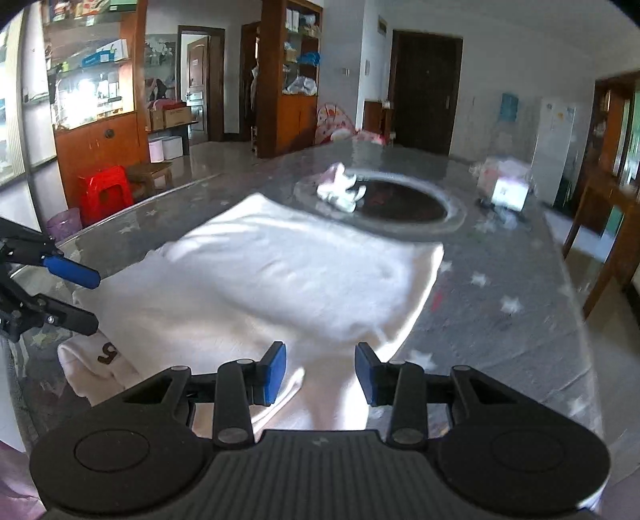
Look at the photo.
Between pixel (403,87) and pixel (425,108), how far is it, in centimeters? 47.1
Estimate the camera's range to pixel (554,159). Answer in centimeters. 264.5
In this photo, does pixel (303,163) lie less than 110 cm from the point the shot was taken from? Yes
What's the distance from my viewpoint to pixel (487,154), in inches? 137.4
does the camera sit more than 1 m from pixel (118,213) No
